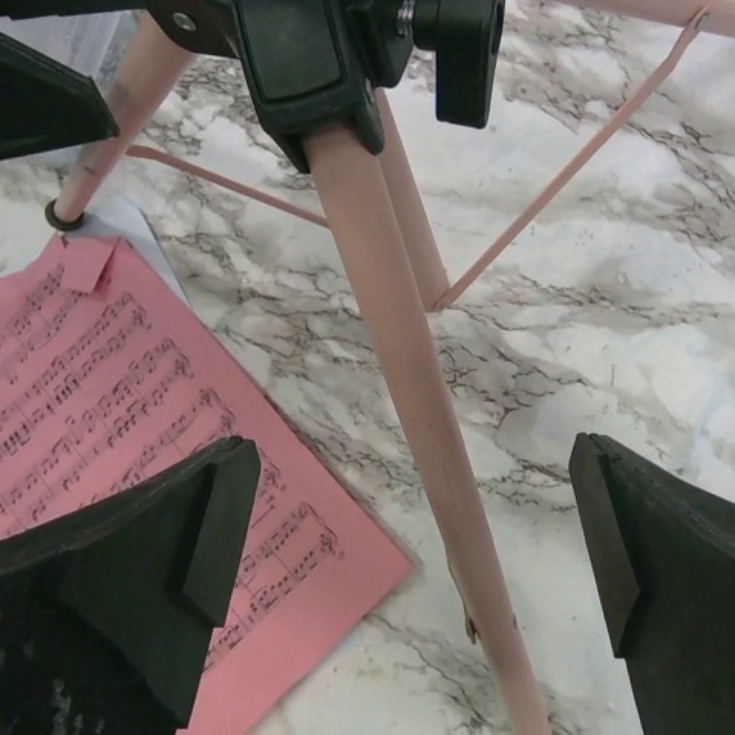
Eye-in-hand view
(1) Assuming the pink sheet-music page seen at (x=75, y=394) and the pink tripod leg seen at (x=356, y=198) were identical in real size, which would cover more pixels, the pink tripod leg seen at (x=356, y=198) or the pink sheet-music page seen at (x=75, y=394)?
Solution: the pink tripod leg
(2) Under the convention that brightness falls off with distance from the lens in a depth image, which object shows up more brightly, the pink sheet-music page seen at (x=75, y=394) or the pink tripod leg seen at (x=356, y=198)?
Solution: the pink tripod leg
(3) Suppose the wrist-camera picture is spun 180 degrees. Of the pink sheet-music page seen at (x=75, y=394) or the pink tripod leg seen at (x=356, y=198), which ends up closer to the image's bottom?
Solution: the pink tripod leg
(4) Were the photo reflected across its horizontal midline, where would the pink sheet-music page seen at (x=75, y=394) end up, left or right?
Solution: left
